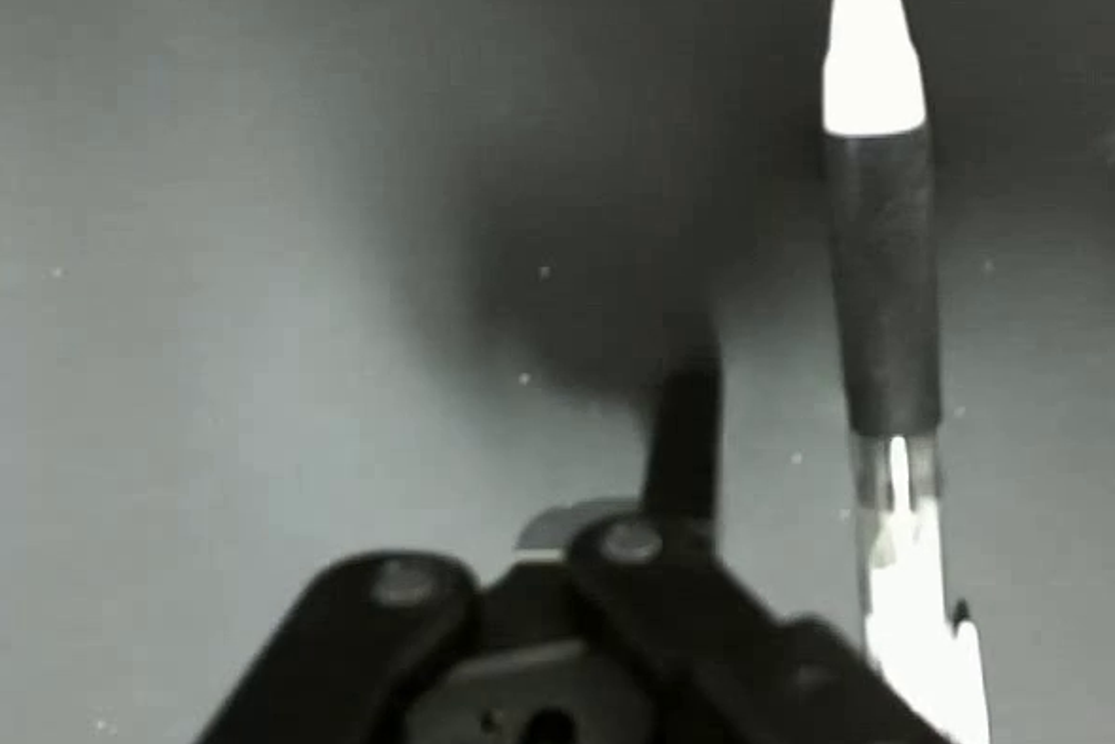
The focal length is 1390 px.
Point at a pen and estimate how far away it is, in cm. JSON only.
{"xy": [875, 108], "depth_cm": 15.1}
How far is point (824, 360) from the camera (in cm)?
16.5
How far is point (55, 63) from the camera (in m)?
0.149
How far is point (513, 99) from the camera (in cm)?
15.3
